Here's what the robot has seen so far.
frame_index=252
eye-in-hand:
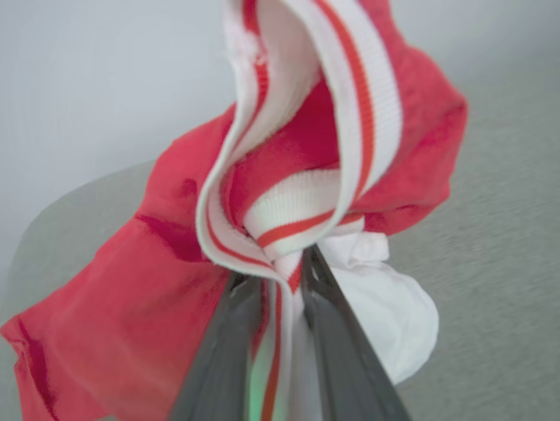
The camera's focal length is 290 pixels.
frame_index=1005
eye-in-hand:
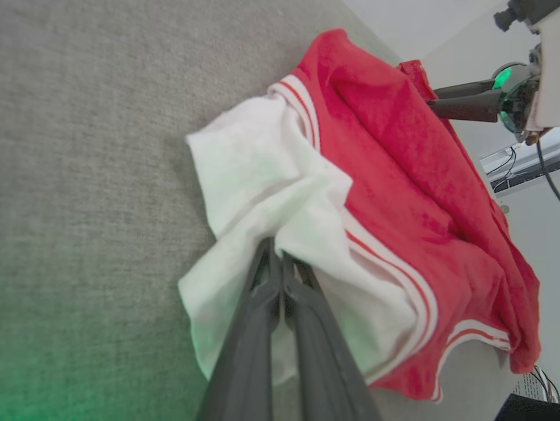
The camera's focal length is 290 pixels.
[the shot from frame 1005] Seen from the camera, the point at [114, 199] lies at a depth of 0.079 metres.
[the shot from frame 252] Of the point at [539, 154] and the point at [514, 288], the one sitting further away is the point at [539, 154].
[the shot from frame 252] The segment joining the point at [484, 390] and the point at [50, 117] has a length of 0.519 metres.
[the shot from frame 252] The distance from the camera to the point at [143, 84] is 0.351 metres.
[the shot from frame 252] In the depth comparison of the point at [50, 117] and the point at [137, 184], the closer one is the point at [137, 184].
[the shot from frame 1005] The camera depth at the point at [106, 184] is 0.079 metres.
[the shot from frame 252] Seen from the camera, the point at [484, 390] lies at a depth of 0.164 metres.
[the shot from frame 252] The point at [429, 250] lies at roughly 0.211 metres from the camera.
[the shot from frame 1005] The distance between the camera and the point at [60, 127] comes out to 0.075 metres.
